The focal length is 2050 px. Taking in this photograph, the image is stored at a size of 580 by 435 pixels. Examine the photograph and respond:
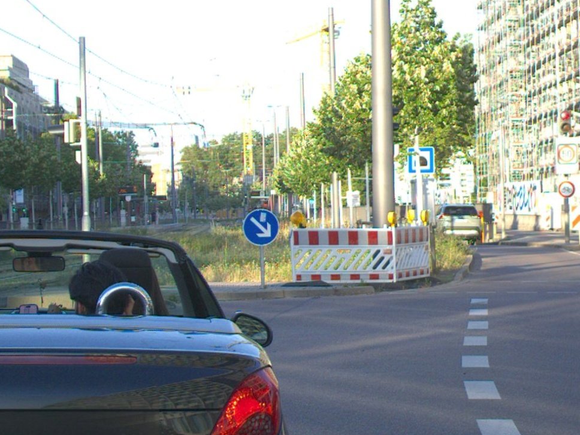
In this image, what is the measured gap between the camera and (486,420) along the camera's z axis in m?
14.6

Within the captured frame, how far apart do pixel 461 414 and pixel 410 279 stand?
69.4ft

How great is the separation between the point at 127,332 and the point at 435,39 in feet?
113

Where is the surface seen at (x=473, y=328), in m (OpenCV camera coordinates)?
(2.27, 1.37, 25.37)

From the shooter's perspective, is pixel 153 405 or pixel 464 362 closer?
pixel 153 405

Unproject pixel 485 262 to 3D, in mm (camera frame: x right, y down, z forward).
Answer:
(4355, 994, 45662)

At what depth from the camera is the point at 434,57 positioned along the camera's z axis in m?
41.1

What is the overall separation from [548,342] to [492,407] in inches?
293

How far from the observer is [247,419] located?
6.35 metres

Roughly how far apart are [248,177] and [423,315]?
243 inches

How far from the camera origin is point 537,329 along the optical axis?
25.0 m

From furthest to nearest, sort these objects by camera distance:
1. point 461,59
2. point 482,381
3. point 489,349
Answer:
point 461,59
point 489,349
point 482,381

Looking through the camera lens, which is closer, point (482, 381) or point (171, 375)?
point (171, 375)

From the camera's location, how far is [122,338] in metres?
6.78

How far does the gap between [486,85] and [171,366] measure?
35575mm

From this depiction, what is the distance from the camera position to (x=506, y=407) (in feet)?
51.2

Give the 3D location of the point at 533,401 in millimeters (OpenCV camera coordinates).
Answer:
(1896, 1425, 15958)

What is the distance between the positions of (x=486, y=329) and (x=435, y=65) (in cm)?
1649

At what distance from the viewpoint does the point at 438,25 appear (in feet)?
136

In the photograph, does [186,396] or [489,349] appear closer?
[186,396]

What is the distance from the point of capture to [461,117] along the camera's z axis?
40.8m

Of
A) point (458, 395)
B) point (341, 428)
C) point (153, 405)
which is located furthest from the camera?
point (458, 395)

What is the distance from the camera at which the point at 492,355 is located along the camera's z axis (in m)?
21.0
